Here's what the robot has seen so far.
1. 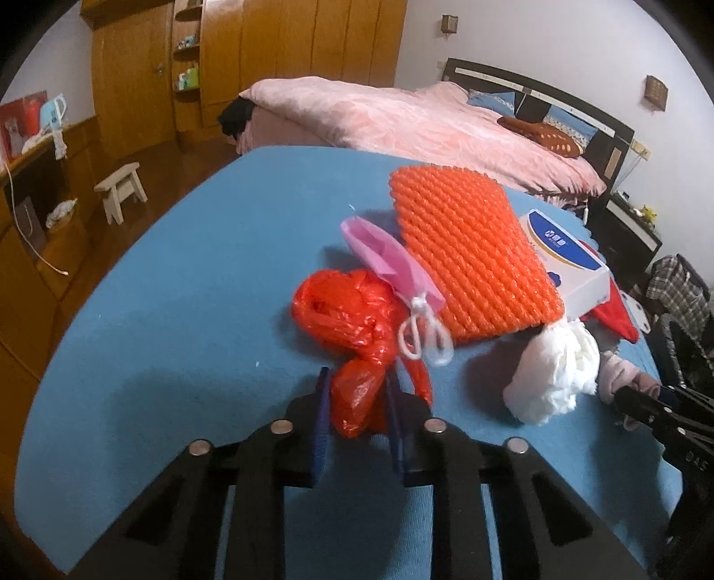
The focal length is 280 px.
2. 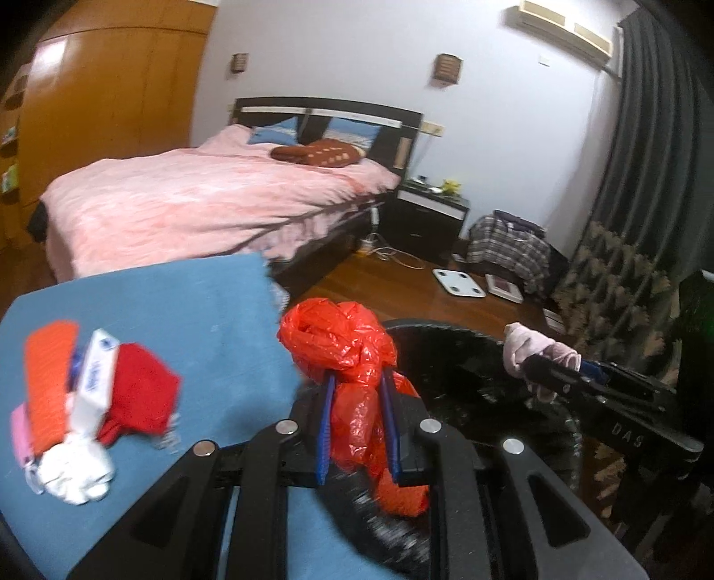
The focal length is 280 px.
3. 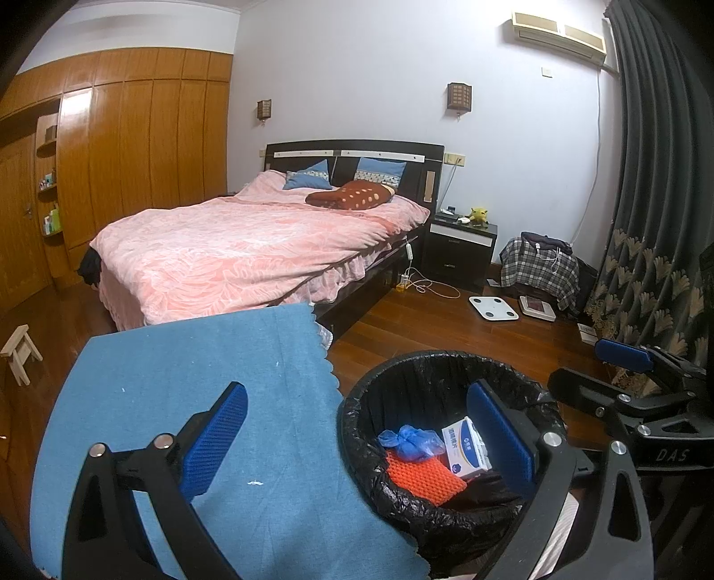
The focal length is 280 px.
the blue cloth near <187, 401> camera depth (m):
0.35
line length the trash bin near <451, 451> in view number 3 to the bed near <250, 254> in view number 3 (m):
0.82
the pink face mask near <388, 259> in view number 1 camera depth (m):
0.15
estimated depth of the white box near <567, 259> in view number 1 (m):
0.15
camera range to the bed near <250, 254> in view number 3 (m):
0.87
